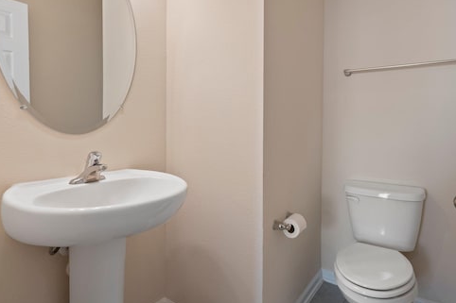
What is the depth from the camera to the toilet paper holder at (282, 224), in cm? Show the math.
Edges: (272, 228), (294, 228)
Real size across the view ≈ 10.5 cm
Size in the image = 294 − 272 = 22 px
Focal length ≈ 250 px
Depth = focal length × real size ÷ size in the image = 250 × 10.5 ÷ 22 = 119.3 cm
